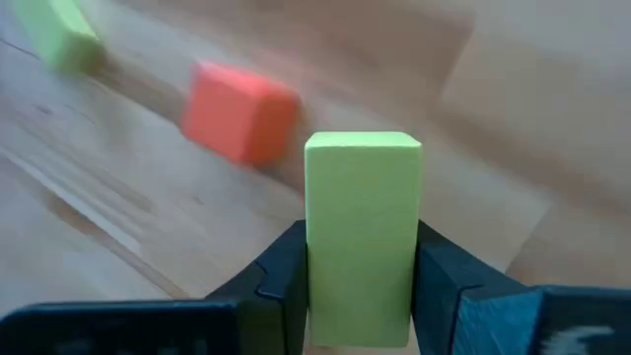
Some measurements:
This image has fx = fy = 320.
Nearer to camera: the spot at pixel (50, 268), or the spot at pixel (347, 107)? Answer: The spot at pixel (347, 107)
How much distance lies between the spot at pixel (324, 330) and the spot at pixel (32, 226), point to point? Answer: 26.6 cm
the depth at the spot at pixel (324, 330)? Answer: 9.2 cm
